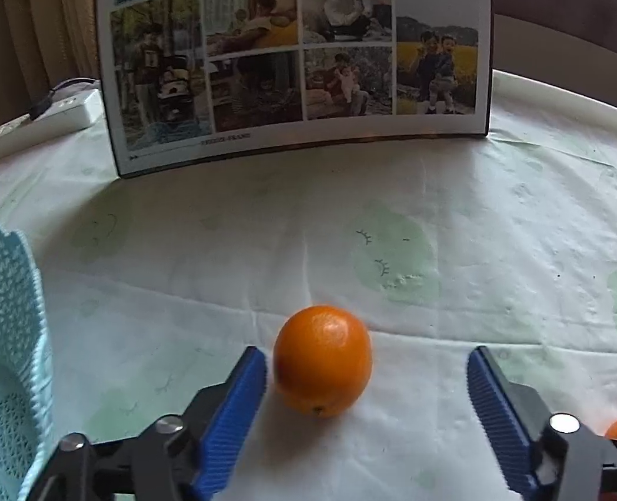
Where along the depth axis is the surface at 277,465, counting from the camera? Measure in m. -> 0.116 metres.
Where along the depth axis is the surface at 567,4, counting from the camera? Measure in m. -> 0.376 metres.
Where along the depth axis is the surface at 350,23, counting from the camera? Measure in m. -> 0.203 metres.
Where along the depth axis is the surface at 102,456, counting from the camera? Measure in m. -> 0.072 metres.
